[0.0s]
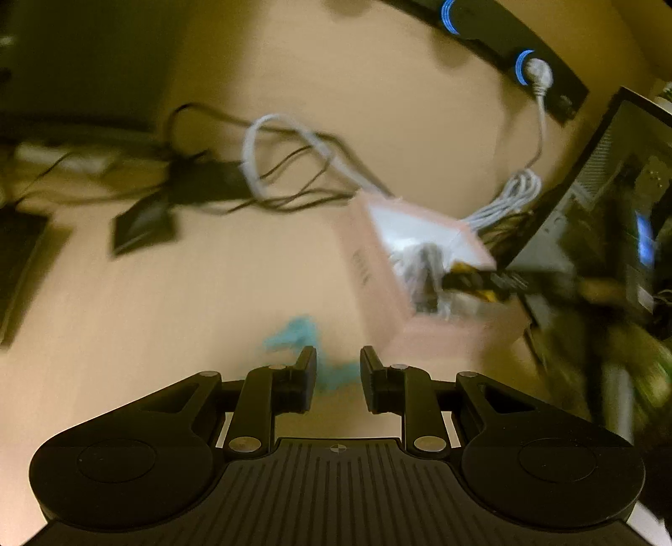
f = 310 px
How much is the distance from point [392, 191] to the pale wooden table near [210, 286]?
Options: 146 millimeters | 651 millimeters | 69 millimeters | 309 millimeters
309 millimeters
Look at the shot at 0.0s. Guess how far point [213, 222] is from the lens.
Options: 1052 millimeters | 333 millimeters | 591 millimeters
333 millimeters
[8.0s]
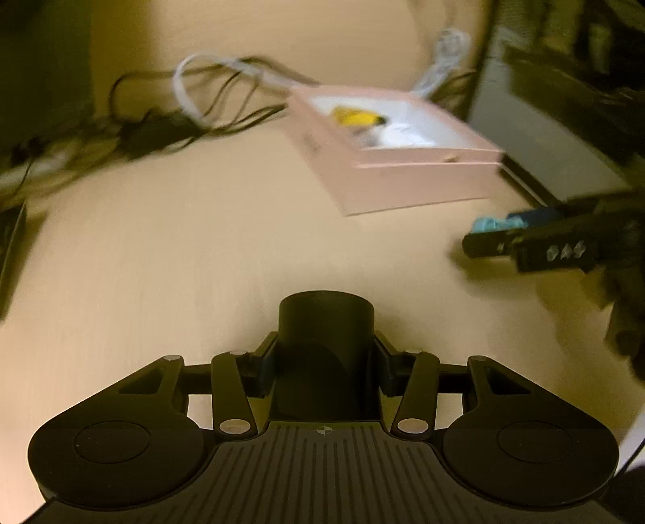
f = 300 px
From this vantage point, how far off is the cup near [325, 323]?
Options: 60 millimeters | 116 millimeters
116 millimeters
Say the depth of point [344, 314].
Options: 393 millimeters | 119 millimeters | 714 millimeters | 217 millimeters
119 millimeters
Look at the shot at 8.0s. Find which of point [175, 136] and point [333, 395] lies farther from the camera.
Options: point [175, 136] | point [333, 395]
point [175, 136]
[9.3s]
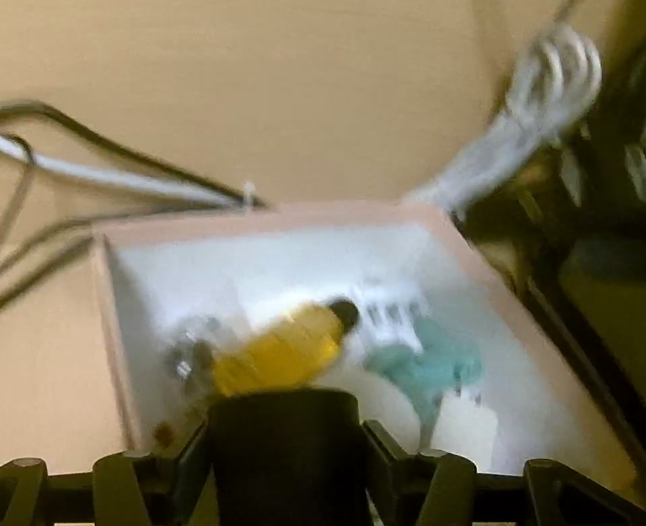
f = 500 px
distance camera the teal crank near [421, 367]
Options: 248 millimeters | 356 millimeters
248 millimeters
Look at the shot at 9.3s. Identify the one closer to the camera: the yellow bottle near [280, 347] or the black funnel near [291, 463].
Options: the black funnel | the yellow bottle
the black funnel
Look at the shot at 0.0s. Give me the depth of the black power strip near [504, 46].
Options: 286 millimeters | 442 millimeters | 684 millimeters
286 millimeters
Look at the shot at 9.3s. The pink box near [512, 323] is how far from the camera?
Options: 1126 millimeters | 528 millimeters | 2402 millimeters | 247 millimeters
247 millimeters
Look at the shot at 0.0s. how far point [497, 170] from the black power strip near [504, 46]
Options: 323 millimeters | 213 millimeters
213 millimeters
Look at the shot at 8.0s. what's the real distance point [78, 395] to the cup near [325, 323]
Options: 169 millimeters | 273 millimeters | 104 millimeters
169 millimeters
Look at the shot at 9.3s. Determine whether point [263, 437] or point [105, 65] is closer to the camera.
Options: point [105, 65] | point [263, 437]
point [263, 437]
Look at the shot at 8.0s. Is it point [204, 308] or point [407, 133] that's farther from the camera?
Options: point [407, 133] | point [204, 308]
point [407, 133]
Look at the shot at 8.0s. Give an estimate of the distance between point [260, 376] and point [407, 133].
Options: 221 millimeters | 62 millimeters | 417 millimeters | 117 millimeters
417 millimeters
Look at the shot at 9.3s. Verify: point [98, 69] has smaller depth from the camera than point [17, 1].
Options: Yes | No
No
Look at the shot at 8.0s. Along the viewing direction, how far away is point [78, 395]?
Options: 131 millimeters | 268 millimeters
131 millimeters
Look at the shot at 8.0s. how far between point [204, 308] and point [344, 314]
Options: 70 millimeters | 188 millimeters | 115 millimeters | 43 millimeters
115 millimeters
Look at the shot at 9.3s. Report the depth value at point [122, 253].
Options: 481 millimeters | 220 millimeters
220 millimeters
